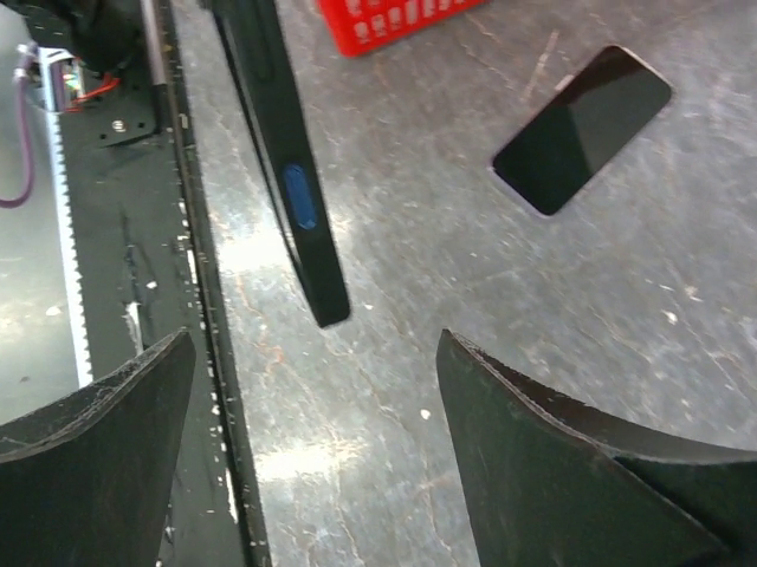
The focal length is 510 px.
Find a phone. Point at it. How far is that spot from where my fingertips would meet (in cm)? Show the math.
Where the fingertips would meet: pixel (315, 345), depth ≈ 14.9 cm
Phone: pixel (610, 99), depth ≈ 41.1 cm
Ahead = object depth − fingertip depth = 41.1 − 14.9 = 26.2 cm
Right of the fingertips ≈ 23.7 cm
Down from the fingertips ≈ -16.8 cm
Total distance = √(ahead² + right² + down²) = √(26.2² + 23.7² + (-16.8)²) = 39.1 cm
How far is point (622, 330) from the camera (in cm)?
39.6
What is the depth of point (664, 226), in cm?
39.9
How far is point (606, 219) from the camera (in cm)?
40.7
